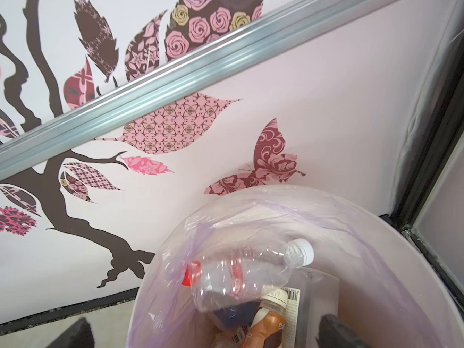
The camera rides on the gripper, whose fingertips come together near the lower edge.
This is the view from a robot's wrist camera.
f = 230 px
The off-center distance of the cream bin at pixel 386,286 from the gripper centerline is 17.4 centimeters to the right.
The estimated depth of the cream bin at pixel 386,286 from the camera is 22.0 centimeters.
